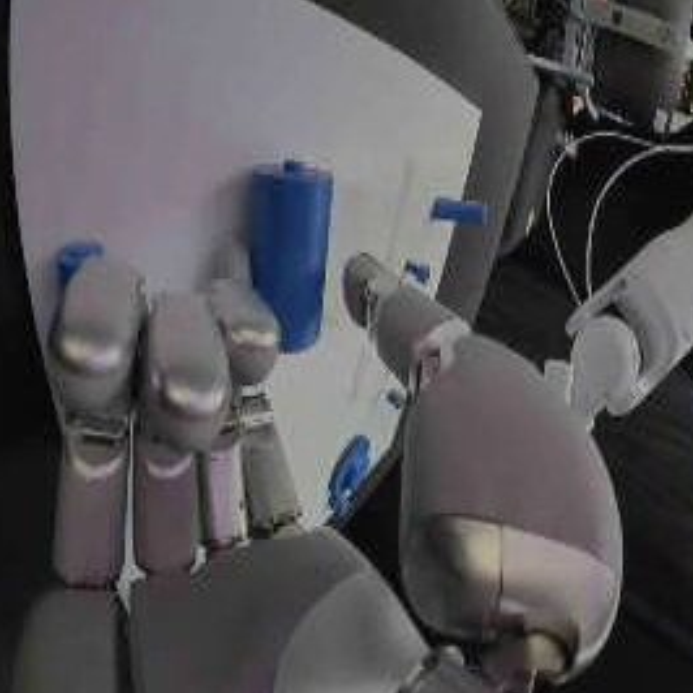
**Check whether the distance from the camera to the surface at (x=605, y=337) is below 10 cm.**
No

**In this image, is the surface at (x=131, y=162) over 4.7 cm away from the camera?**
Yes

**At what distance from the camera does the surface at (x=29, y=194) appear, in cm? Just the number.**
6.7

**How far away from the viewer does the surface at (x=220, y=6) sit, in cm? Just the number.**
9.1

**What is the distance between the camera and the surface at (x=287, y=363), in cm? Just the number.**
20.6

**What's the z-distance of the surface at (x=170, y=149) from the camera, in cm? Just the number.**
10.0

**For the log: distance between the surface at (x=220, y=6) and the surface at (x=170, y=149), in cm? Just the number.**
4.4

